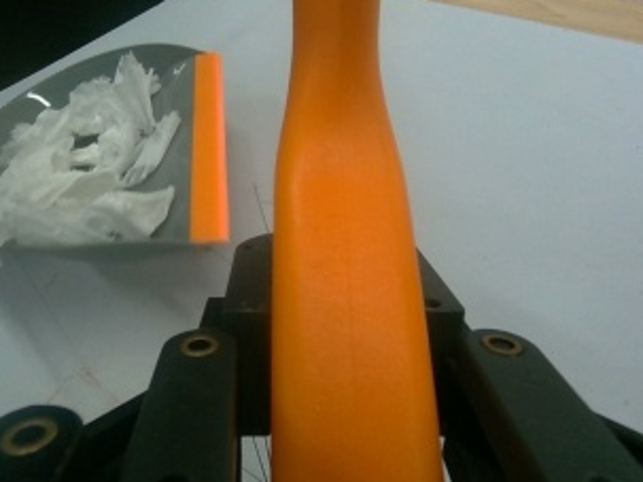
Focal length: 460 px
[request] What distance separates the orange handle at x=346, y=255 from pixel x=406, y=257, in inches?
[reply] It comes to 0.4 inches.
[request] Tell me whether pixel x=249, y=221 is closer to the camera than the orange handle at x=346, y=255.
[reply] No.
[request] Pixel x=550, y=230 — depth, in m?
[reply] It's 0.245 metres away.
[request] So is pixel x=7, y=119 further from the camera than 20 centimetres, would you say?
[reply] Yes.
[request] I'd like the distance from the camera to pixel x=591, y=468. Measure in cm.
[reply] Its depth is about 5.1 centimetres.
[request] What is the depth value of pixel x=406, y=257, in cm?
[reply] I'd estimate 7.8 centimetres.
